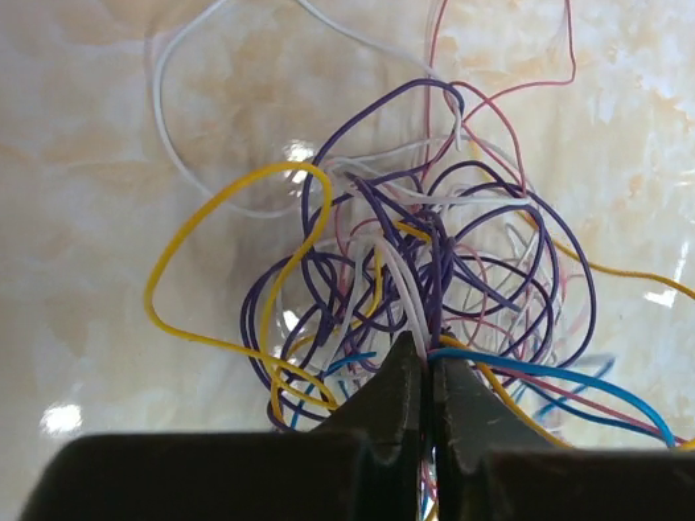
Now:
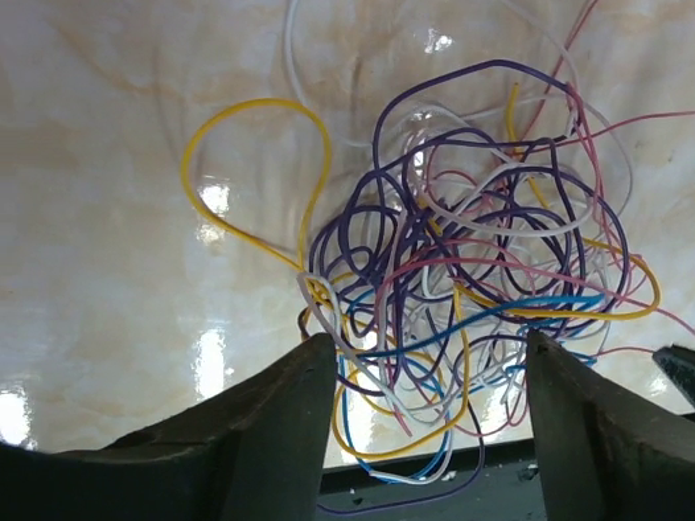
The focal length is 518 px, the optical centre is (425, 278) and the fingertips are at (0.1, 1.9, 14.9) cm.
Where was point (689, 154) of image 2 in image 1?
[566, 200]
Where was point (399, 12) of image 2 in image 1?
[277, 64]
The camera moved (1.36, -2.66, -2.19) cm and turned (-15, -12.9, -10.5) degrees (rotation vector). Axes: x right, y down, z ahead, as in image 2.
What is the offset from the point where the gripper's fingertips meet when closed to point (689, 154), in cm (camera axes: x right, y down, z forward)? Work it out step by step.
Match in image 1: (566, 200)
Lens distortion: small
Corrected for the turn = (566, 200) rotated by (15, 12.9, 10.5) degrees = (747, 81)
Shift in y = 81 − 154 = -73 px
Pixels from centre = 81 − 278 = -197 px
Depth = (focal length × move down − pixels from centre × move ahead) ÷ shift = (518 × (-2.66) − (-197) × (-2.19)) ÷ (-73) = (-1377.88 − 431.43) ÷ (-73) = -1809.31 ÷ (-73) = 24.8 cm
Right of the camera = (x − centre x) × depth ÷ focal length = (689 − 425) × 24.8 ÷ 518 = 12.6 cm
Down from the camera = (y − centre y) × depth ÷ focal length = (154 − 278) × 24.8 ÷ 518 = -5.9 cm
From the fingertips = (right, down, depth) − fingertips = (12.6, -5.9, 24.8) − (0.1, 1.9, 14.9) = (12.5, -7.8, 9.9) cm
Would closing now pinch that exact spot? no
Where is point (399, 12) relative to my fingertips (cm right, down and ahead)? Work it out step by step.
Match in image 1: (277, 64)
Lens distortion: small
Corrected for the turn = (277, 64) rotated by (15, 12.9, 10.5) degrees = (443, -125)
Shift in y = -125 − 12 = -137 px
Pixels from centre = -125 − 278 = -403 px
Depth = (focal length × move down − pixels from centre × move ahead) ÷ shift = (518 × (-2.66) − (-403) × (-2.19)) ÷ (-137) = (-1377.88 − 882.57) ÷ (-137) = -2260.45 ÷ (-137) = 16.5 cm
Right of the camera = (x − centre x) × depth ÷ focal length = (399 − 425) × 16.5 ÷ 518 = -0.8 cm
Down from the camera = (y − centre y) × depth ÷ focal length = (12 − 278) × 16.5 ÷ 518 = -8.5 cm
From the fingertips = (right, down, depth) − fingertips = (-0.8, -8.5, 16.5) − (0.1, 1.9, 14.9) = (-0.9, -10.4, 1.6) cm
Would closing now pinch that exact spot? no
